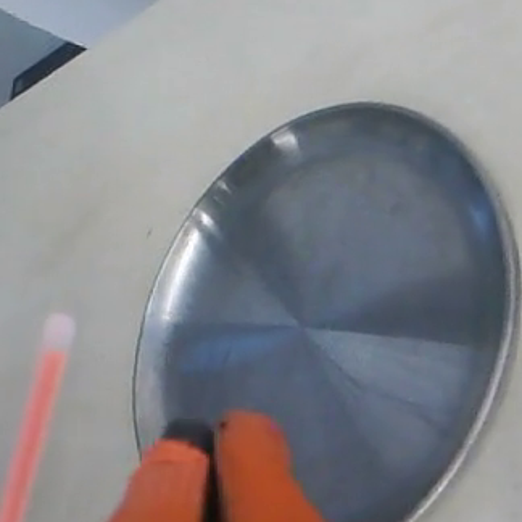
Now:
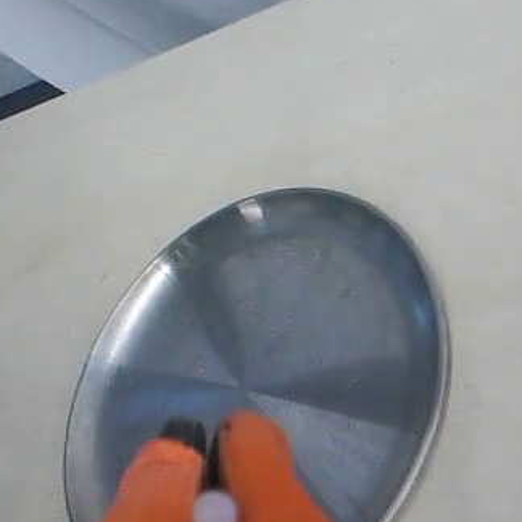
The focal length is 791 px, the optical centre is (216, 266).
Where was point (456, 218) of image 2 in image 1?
[506, 109]
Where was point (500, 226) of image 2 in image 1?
out of view
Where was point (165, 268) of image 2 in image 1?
[205, 216]
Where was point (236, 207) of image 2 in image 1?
[269, 138]
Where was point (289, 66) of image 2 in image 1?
out of view
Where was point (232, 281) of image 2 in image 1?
[277, 216]
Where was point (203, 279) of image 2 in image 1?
[247, 219]
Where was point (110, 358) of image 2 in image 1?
[166, 314]
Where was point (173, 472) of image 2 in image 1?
on the gripper
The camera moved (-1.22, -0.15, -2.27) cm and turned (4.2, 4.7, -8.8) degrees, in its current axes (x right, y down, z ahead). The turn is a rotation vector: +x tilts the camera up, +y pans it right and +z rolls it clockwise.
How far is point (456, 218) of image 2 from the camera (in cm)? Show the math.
In image 1: (506, 109)
Lens distortion: small
Without the rotation = (506, 109) rotated by (-4.2, -4.7, 8.8) degrees = (447, 211)
Shift in x = 447 − 456 = -9 px, too small to triangulate
Depth by eye ≈ 44.1 cm
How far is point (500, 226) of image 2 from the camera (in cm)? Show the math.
In image 1: out of view, so can't triangulate
Depth by eye ≈ 42.1 cm
